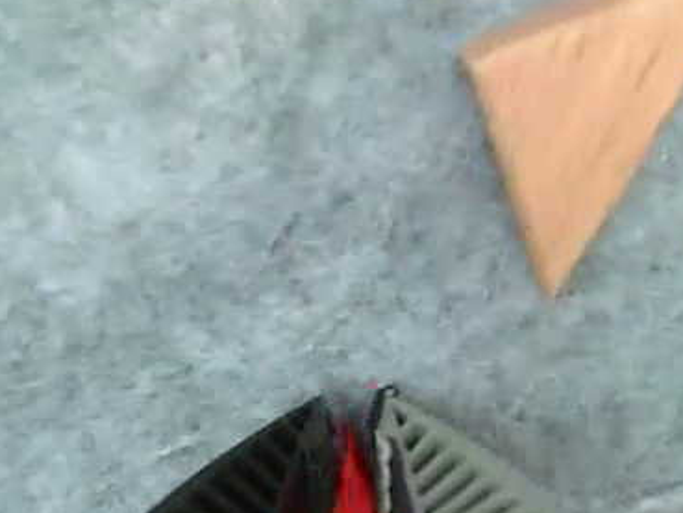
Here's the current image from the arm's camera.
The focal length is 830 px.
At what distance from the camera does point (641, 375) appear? 123 mm
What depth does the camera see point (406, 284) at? 114 mm
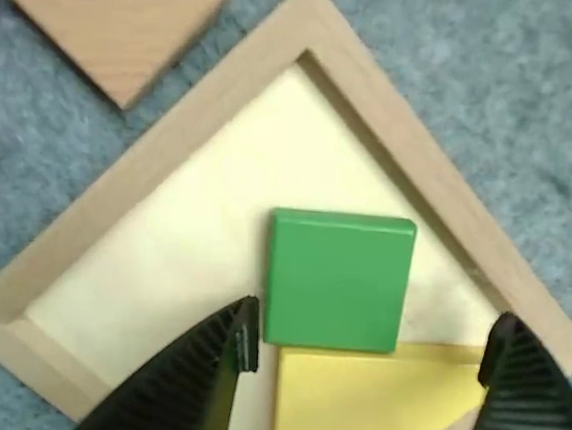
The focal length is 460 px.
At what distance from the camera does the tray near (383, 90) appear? 104 mm
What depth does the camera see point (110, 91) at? 104 mm
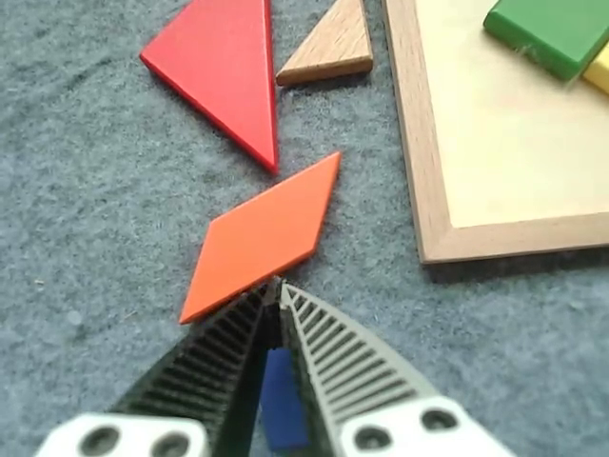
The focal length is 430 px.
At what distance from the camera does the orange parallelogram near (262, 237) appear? 138 mm
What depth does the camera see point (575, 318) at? 132 mm
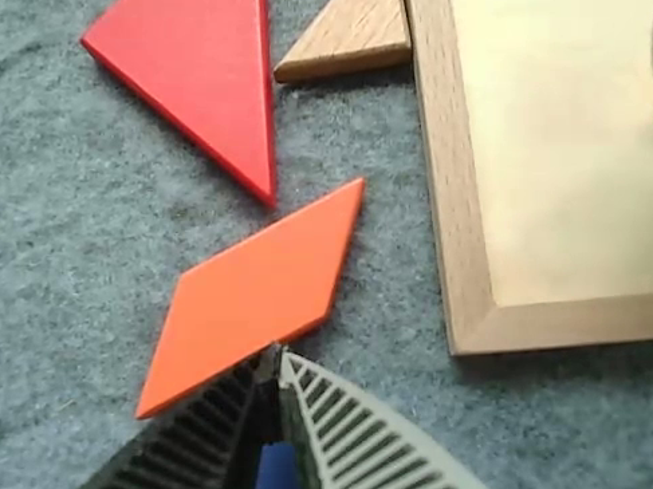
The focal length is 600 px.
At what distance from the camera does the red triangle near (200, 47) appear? 154 mm
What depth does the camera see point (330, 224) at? 140 mm
